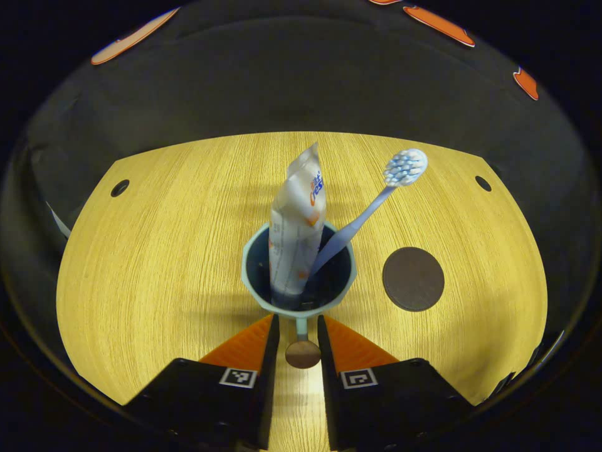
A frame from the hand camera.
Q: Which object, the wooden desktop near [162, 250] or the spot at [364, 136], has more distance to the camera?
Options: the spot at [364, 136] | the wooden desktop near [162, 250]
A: the spot at [364, 136]
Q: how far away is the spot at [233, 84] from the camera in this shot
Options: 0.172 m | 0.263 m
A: 0.263 m
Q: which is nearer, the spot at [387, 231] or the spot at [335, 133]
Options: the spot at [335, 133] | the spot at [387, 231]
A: the spot at [387, 231]
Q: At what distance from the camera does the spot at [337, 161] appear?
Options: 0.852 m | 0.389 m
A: 0.389 m
